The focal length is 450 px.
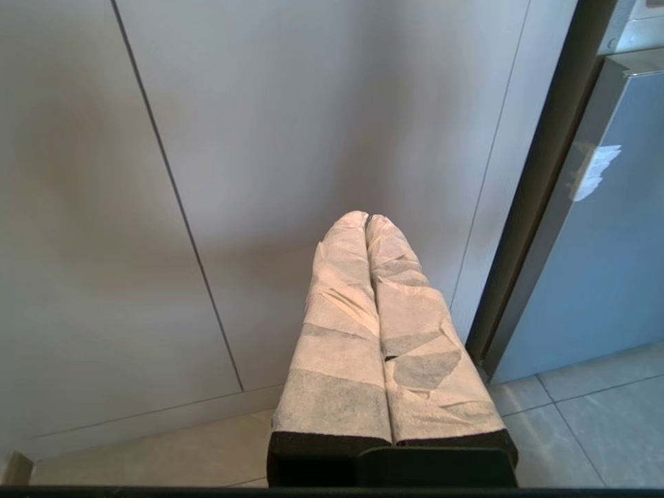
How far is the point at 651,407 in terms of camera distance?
3.530ft

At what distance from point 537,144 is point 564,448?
0.70 meters

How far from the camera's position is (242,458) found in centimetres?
98.8

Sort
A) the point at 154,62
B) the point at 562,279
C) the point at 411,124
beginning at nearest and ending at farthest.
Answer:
the point at 154,62 < the point at 411,124 < the point at 562,279

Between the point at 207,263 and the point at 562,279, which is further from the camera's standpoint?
the point at 562,279

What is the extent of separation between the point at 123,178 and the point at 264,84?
20.0cm

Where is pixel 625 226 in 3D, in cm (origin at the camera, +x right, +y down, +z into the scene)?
(49.0, -3.8, 76.6)

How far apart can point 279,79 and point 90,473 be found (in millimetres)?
916

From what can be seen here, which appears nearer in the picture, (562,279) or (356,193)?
(356,193)

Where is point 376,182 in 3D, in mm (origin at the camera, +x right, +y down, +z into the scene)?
(62, -96, 656)

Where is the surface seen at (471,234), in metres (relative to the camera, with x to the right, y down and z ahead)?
(0.244, -0.027, 0.805)

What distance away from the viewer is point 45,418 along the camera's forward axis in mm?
814

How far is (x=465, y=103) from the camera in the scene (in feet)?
1.99

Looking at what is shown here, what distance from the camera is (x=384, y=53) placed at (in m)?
0.52

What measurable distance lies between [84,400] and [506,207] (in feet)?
2.71

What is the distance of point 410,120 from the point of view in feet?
1.96

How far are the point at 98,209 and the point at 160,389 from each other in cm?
44.7

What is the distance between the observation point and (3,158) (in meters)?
0.48

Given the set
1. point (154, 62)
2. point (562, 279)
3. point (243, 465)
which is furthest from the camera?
point (243, 465)

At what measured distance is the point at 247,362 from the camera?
89.1 centimetres

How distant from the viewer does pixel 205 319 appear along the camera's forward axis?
75.9cm

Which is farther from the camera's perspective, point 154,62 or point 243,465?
point 243,465

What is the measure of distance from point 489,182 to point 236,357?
554 mm
